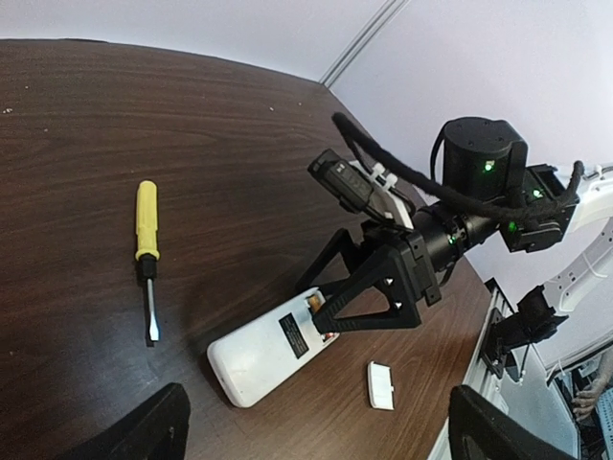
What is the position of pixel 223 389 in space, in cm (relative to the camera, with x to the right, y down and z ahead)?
(-6.8, 11.1, 21.6)

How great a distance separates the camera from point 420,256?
0.229m

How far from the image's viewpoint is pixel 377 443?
0.860 feet

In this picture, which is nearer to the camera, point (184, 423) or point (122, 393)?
point (184, 423)

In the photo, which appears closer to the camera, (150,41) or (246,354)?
(246,354)

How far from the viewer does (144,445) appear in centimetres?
6.3

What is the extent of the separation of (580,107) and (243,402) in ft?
2.691

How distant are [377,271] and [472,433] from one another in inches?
5.94

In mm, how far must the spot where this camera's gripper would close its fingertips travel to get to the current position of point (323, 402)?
189

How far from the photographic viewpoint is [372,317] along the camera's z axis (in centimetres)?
23.4

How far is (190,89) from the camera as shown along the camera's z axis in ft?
1.377

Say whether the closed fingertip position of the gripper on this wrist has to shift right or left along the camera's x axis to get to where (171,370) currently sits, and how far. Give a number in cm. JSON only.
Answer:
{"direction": "left", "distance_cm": 10.2}

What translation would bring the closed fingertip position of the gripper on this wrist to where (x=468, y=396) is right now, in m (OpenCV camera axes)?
(0.045, -0.007, -0.013)

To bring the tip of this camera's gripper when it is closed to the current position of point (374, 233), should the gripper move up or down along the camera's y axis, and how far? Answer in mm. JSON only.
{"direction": "up", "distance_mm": 58}

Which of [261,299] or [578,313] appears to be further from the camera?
[578,313]

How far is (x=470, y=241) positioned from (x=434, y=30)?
69.2cm

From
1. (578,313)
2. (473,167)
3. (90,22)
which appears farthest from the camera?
(578,313)

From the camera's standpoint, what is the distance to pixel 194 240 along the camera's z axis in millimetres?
281

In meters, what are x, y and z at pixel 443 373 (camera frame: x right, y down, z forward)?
(0.175, 0.181, 0.389)

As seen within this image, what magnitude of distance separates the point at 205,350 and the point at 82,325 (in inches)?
3.71

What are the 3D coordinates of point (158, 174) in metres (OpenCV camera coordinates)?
(-0.158, -0.065, 0.295)

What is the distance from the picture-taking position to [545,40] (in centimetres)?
51.6

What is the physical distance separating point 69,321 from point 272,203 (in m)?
0.259

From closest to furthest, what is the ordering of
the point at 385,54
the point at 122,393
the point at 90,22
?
1. the point at 122,393
2. the point at 90,22
3. the point at 385,54

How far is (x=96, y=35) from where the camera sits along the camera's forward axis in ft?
1.189

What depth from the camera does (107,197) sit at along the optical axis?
24.4 centimetres

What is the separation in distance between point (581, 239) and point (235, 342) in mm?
771
